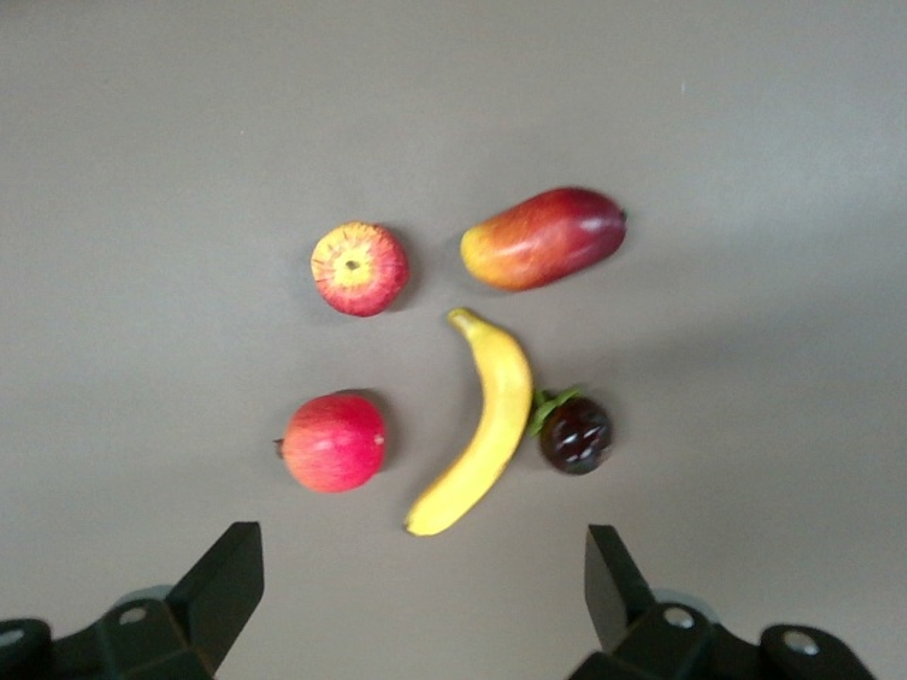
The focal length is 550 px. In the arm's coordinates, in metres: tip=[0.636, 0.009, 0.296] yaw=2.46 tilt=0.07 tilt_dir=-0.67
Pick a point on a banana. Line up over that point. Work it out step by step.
Banana: pixel (502, 364)
Spot straight below the gripper: (471, 388)
Offset right in the picture: about 0.026 m
Offset up in the picture: about 0.024 m
Picture right, in the arm's axes = (cos(yaw), sin(yaw)) = (cos(2.46), sin(2.46)) = (-0.777, 0.630)
Picture up, in the arm's axes = (-sin(yaw), cos(yaw)) = (-0.630, -0.777)
Move = offset right * picture right + offset up * picture up = 0.026 * (-0.777, 0.630) + 0.024 * (-0.630, -0.777) = (-0.035, -0.002) m
Goal = tip + move = (0.636, 0.009) + (-0.035, -0.002) = (0.601, 0.007) m
Length of the move = sqrt((-0.035)^2 + (-0.002)^2) = 0.035 m
Lined up to begin with (within 0.02 m)? 0.035 >= 0.02, so no
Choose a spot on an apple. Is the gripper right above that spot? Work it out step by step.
Apple: pixel (360, 265)
Spot straight below the gripper: (471, 388)
Offset right in the picture: about -0.073 m
Offset up in the picture: about 0.100 m
Picture right, in the arm's axes = (cos(yaw), sin(yaw)) = (cos(2.46), sin(2.46)) = (-0.777, 0.630)
Picture up, in the arm's axes = (-sin(yaw), cos(yaw)) = (-0.630, -0.777)
Move = offset right * picture right + offset up * picture up = -0.073 * (-0.777, 0.630) + 0.100 * (-0.630, -0.777) = (-0.006, -0.124) m
Goal = tip + move = (0.636, 0.009) + (-0.006, -0.124) = (0.630, -0.115) m
Length of the move = sqrt((-0.006)^2 + (-0.124)^2) = 0.124 m
Lined up (within 0.02 m)? 0.124 >= 0.02, so no
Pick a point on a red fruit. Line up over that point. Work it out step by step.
Red fruit: pixel (332, 446)
Spot straight below the gripper: (471, 388)
Offset right in the picture: about -0.099 m
Offset up in the picture: about -0.032 m
Picture right, in the arm's axes = (cos(yaw), sin(yaw)) = (cos(2.46), sin(2.46)) = (-0.777, 0.630)
Picture up, in the arm's axes = (-sin(yaw), cos(yaw)) = (-0.630, -0.777)
Move = offset right * picture right + offset up * picture up = -0.099 * (-0.777, 0.630) + (-0.032) * (-0.630, -0.777) = (0.097, -0.038) m
Goal = tip + move = (0.636, 0.009) + (0.097, -0.038) = (0.733, -0.029) m
Length of the move = sqrt(0.097^2 + (-0.038)^2) = 0.104 m
Lined up to begin with (within 0.02 m)? 0.104 >= 0.02, so no
